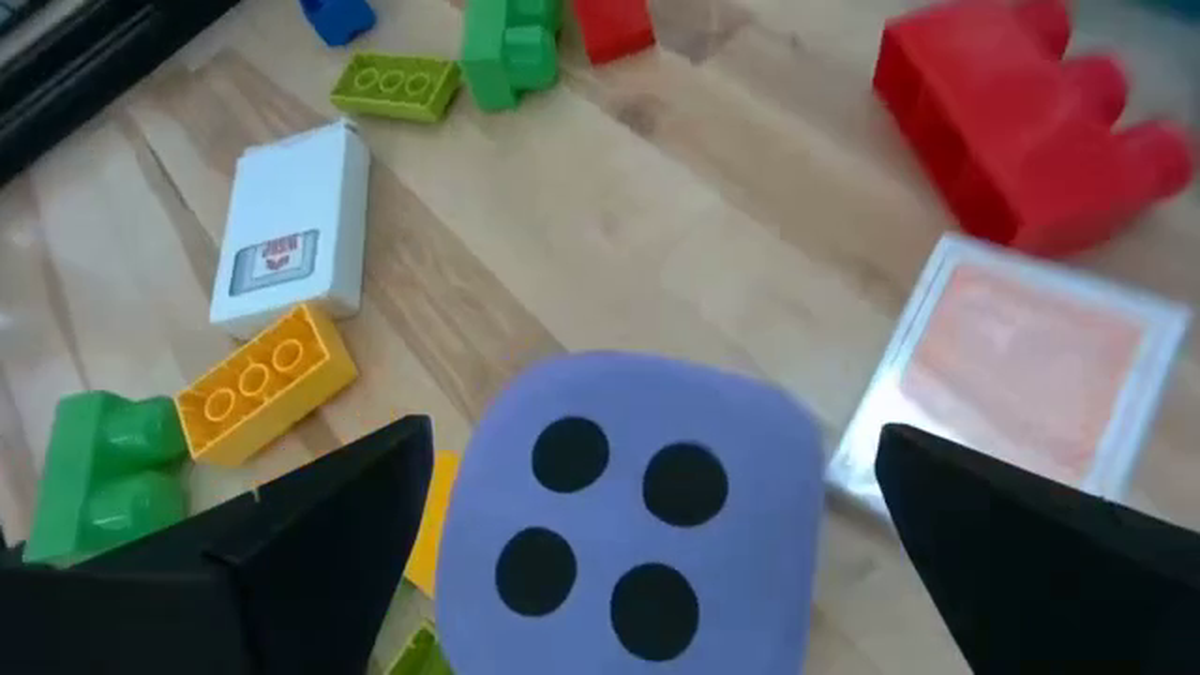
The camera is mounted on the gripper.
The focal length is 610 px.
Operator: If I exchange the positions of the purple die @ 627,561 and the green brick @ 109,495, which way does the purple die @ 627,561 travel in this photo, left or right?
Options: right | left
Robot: left
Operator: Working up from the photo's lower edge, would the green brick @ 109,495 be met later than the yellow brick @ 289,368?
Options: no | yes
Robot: no
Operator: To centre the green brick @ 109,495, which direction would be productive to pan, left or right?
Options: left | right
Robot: left
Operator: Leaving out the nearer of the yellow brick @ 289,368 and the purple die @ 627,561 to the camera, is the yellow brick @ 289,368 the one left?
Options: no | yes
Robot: yes
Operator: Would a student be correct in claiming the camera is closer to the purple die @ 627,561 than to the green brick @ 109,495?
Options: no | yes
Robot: yes
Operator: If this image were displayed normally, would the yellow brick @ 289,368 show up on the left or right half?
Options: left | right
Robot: left
